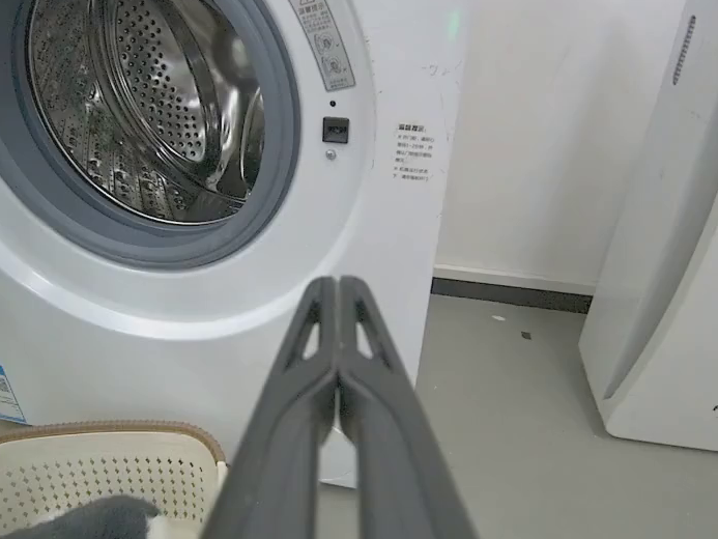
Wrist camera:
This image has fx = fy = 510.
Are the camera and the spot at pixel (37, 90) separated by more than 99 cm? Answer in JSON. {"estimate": false}
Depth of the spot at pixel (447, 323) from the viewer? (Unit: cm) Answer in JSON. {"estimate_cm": 100.9}
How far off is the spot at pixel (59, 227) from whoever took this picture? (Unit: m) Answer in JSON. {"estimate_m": 0.532}
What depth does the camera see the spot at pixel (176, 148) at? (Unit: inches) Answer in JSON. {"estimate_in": 34.1}
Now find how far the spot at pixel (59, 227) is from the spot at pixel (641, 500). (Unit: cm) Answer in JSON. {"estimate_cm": 79.6}
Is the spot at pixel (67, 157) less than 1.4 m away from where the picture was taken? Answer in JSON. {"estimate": true}
